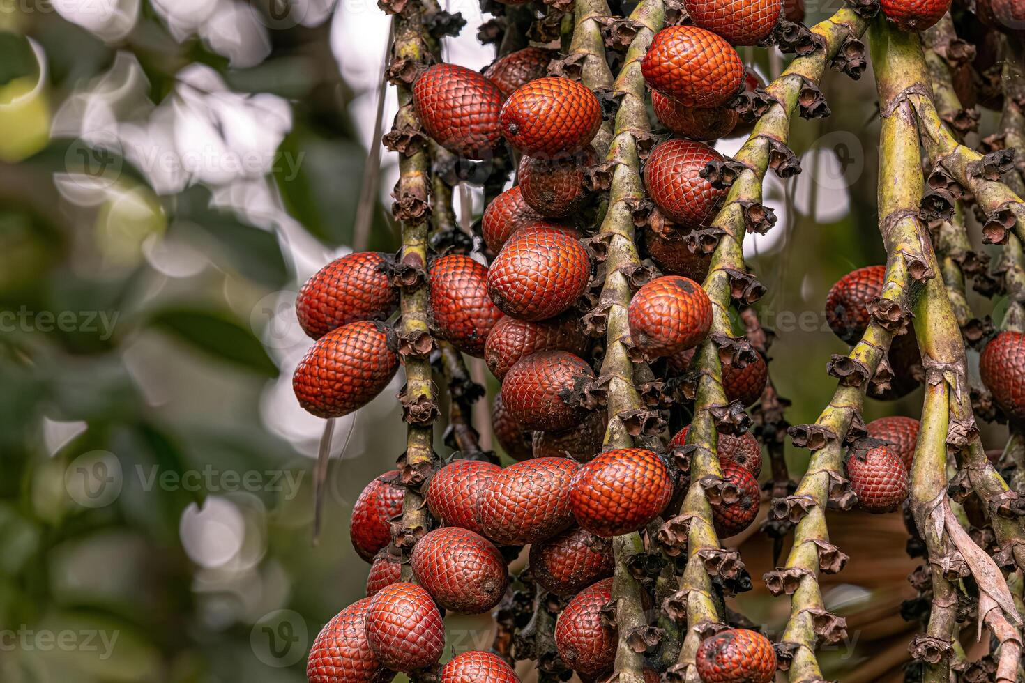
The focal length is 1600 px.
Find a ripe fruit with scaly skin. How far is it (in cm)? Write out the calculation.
Pixel: (346, 369)
Opposite edges: (299, 405), (394, 333)
Apparent size = √((394 - 299)² + (405 - 333)²) = 119 px
Real size ≈ 5.5 cm
Depth = focal length · real size / apparent size = 1600 · 5.5 / 119 = 73.9 cm
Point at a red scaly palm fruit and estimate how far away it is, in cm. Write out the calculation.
Pixel: (693, 67)
Opposite edges: (645, 54), (743, 82)
Apparent size = √((743 - 645)² + (82 - 54)²) = 102 px
Real size ≈ 4.4 cm
Depth = focal length · real size / apparent size = 1600 · 4.4 / 102 = 69.0 cm
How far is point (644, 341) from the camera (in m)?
0.653
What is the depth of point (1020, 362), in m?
0.743
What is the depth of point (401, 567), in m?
0.714
